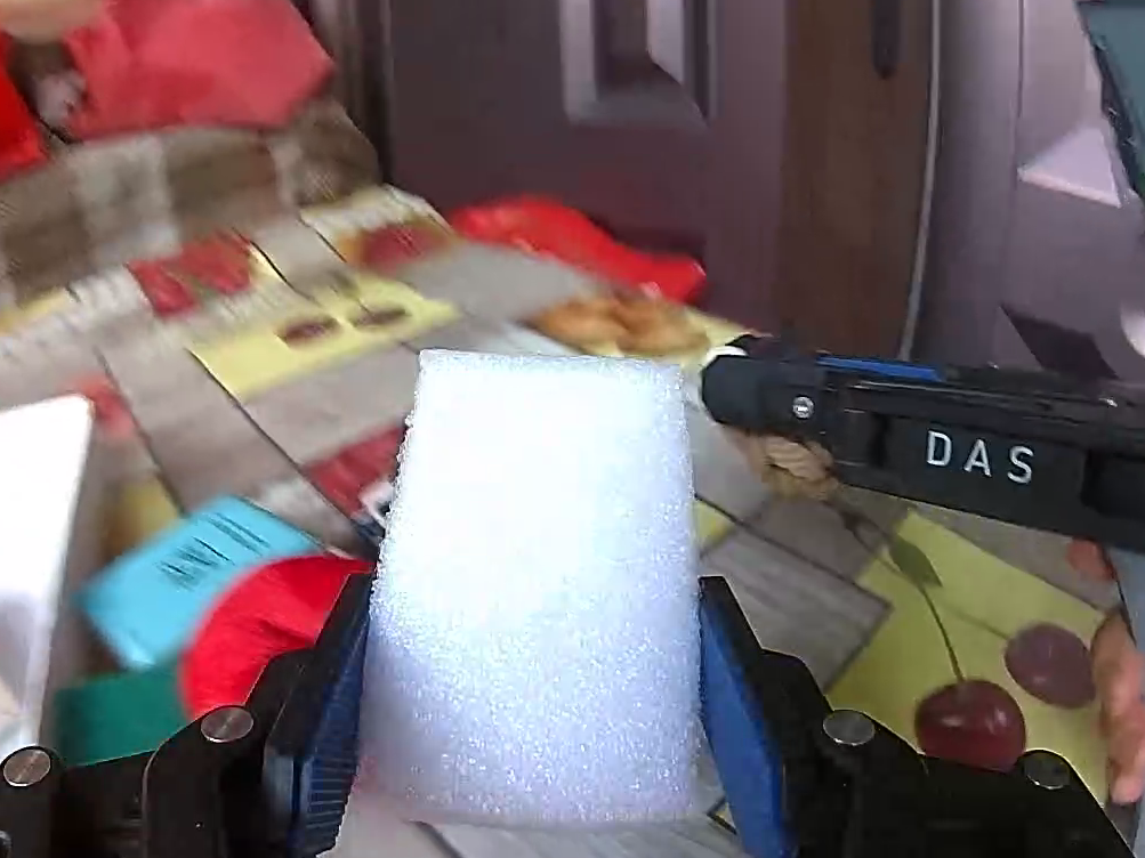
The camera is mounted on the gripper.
true width of the white foam block located at (532, 660)	5 centimetres
the white foam block located at (532, 660) camera range	10 centimetres
